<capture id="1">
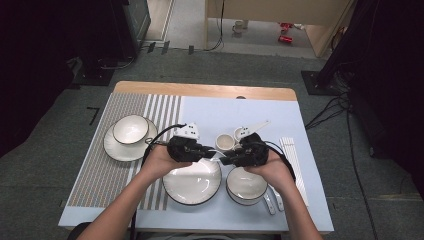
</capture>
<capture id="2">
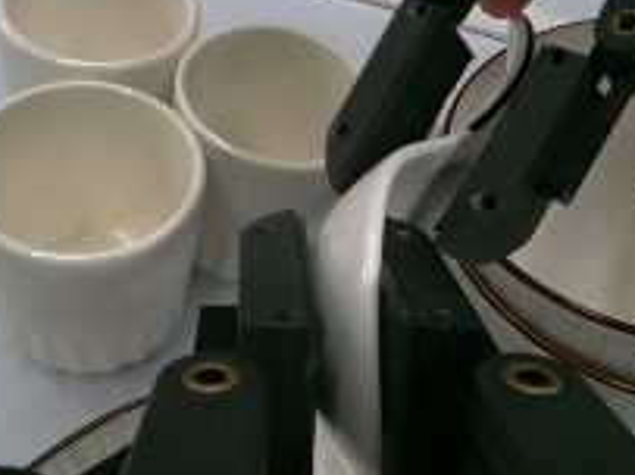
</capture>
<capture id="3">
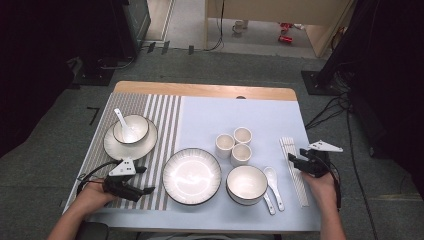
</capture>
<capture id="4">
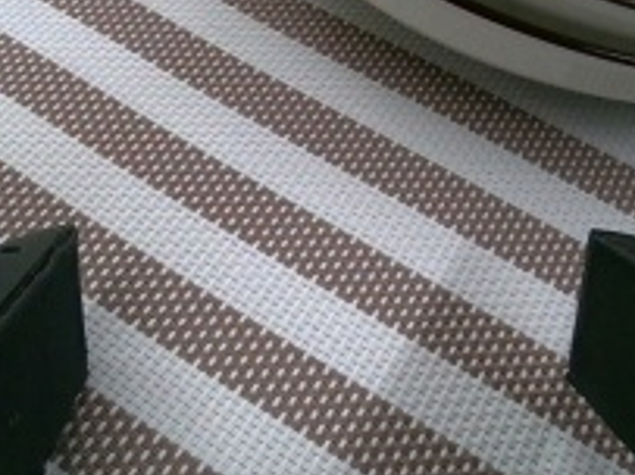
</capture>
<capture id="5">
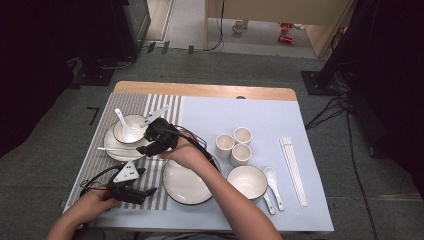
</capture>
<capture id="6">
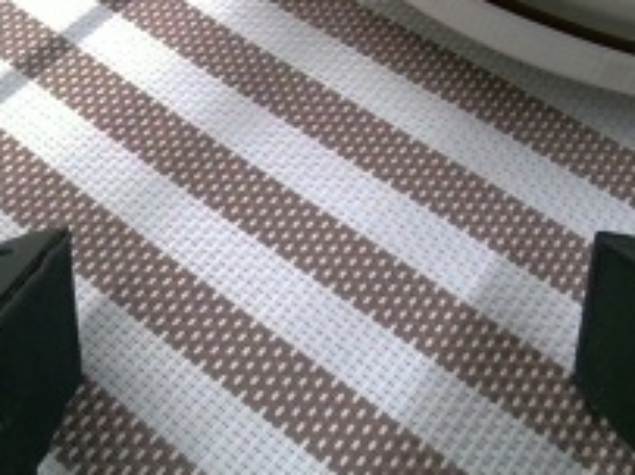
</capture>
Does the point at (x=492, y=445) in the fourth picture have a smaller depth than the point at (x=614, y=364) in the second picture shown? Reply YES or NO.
YES.
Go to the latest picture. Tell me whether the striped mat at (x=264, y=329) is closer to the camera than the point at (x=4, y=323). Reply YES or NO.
NO.
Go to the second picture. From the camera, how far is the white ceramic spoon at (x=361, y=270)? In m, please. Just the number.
0.091
